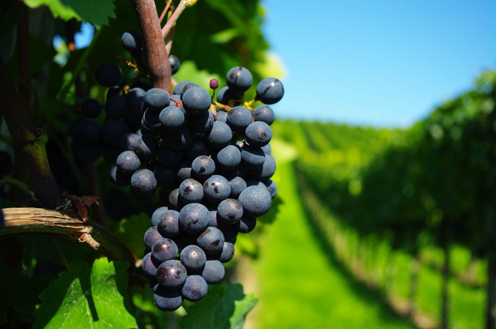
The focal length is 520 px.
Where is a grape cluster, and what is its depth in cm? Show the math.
Position in the image: (187, 170)
Endpoints: (135, 31), (204, 295)
Apparent size = sqrt((204 - 135)^2 + (295 - 31)^2) = 273 px
Real size ≈ 13.8 cm
Distance = focal length * real size / apparent size = 520 * 13.8 / 273 = 26.3 cm
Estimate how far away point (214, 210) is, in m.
0.270
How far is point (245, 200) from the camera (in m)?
0.262
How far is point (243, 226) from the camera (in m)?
0.271
